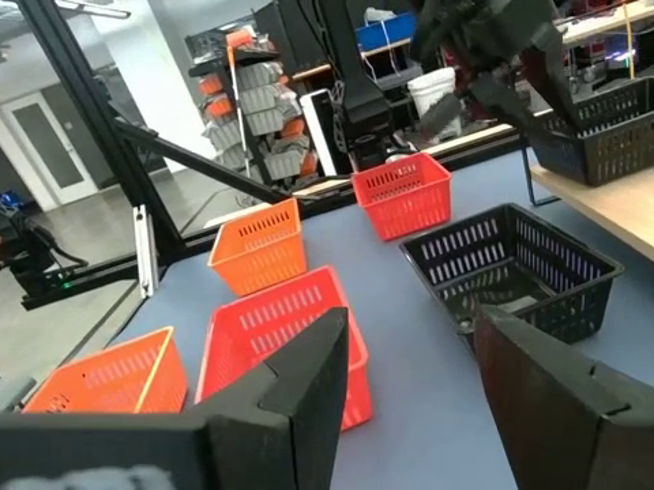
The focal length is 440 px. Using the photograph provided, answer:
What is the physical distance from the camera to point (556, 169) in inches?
16.46

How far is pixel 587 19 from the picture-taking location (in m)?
2.35

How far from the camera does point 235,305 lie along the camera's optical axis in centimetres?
39.4

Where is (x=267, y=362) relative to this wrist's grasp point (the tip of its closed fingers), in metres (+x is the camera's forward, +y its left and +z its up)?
(-0.033, 0.030, 0.000)

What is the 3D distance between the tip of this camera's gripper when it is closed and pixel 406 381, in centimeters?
22.4

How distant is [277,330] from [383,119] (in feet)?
1.29

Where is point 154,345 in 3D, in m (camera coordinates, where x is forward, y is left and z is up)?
(0.397, 0.148, -0.087)

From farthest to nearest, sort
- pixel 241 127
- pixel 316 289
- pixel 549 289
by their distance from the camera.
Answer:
pixel 241 127 > pixel 316 289 > pixel 549 289

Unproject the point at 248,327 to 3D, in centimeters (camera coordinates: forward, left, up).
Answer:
(39.9, 6.8, -7.3)

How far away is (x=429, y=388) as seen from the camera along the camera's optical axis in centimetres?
30.0

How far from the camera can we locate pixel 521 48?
0.32 meters

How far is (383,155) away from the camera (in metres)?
0.69

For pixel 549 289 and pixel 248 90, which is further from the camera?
pixel 248 90

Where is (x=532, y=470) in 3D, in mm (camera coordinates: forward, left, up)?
(74, -36, -40)

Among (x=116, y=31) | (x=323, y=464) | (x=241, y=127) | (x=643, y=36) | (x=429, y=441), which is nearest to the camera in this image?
(x=323, y=464)

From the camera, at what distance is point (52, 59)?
63.8 centimetres

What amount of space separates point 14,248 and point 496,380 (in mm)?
848

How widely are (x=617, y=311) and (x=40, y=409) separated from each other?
0.45m

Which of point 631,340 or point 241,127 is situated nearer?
point 631,340

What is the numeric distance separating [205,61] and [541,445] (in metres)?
2.70

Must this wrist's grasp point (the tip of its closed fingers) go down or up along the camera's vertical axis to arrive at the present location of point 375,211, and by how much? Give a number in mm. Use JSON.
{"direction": "up", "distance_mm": 58}

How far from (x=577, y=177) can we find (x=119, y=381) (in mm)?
452

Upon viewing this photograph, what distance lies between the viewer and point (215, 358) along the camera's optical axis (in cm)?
34.7

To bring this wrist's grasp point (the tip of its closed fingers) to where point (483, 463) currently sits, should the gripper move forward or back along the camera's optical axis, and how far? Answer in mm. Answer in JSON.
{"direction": "forward", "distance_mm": 129}

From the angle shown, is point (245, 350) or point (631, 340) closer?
point (631, 340)

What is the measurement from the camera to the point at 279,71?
288.0 centimetres

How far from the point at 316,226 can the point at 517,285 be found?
35.4 centimetres
